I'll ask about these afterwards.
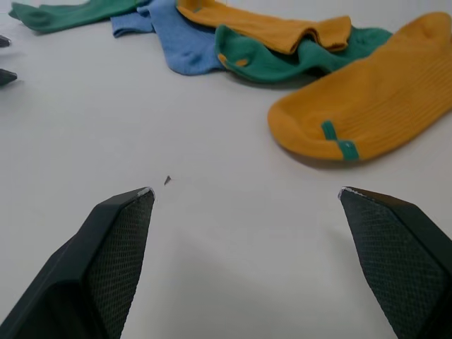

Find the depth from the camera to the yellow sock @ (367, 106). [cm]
It's roughly 18.7 centimeters from the lens.
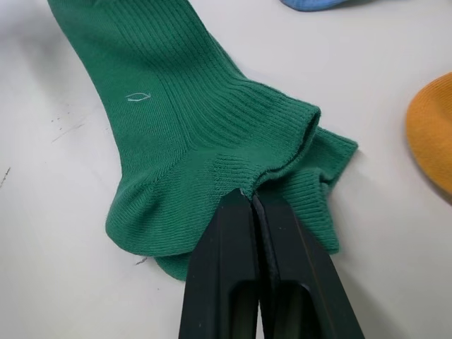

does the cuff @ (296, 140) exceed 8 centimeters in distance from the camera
Yes.
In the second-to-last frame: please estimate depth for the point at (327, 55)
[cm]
Close to 21.8 centimeters.
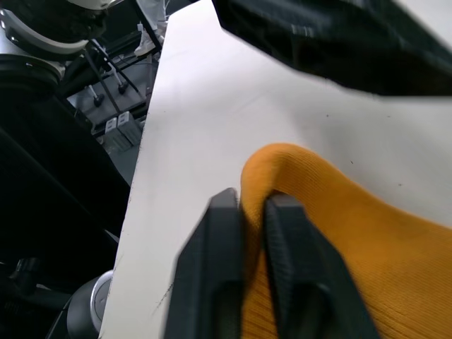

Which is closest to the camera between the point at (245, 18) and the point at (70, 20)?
the point at (245, 18)
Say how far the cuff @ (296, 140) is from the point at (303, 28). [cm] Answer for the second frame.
approx 9.5 centimeters
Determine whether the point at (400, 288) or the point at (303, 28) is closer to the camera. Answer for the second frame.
The point at (400, 288) is nearer.
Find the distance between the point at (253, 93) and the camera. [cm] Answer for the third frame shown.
Looks like 25.6 centimeters.
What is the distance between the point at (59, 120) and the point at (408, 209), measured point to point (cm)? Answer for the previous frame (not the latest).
It's about 20.2 centimeters.
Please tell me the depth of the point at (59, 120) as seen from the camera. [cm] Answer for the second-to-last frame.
Close to 18.1 centimeters.
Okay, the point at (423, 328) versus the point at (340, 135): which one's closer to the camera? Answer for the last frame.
The point at (423, 328) is the nearer one.
